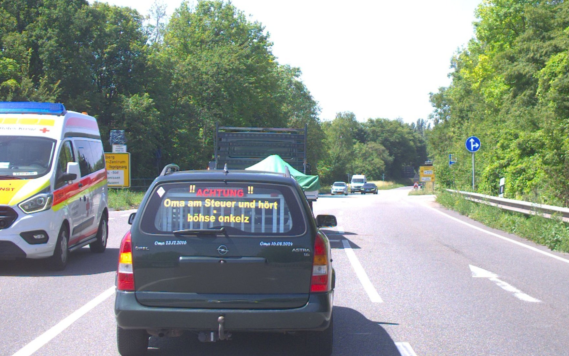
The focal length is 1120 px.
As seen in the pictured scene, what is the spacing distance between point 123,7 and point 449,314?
68.4 metres

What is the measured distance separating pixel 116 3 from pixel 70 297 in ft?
221

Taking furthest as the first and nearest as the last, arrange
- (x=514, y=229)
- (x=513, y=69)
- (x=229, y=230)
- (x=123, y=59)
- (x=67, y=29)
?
(x=123, y=59)
(x=67, y=29)
(x=513, y=69)
(x=514, y=229)
(x=229, y=230)

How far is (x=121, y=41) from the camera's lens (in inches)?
2799

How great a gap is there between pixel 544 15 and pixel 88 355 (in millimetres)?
42748

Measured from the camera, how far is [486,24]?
2030 inches

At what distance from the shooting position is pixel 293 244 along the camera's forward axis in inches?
309

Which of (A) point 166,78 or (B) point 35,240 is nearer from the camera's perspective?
(B) point 35,240

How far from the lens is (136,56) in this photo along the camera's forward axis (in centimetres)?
7712

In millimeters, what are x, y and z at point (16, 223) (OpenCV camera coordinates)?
(-3718, 623, 15495)

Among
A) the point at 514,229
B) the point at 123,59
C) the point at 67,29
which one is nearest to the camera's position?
the point at 514,229

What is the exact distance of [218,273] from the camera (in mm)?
7833

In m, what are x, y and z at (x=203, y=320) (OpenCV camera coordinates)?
(-0.57, 0.99, 7.84)

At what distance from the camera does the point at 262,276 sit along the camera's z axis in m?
7.86

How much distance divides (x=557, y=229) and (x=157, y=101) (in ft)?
177

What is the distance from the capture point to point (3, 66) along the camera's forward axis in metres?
60.2

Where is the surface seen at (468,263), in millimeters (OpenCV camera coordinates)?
(2976, 1370, 18012)

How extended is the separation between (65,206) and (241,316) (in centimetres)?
805

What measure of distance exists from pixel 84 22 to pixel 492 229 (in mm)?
42900

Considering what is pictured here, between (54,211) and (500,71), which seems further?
(500,71)

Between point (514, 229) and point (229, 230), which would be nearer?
point (229, 230)

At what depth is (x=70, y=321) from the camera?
10.6 meters

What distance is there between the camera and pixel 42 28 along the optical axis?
221 feet
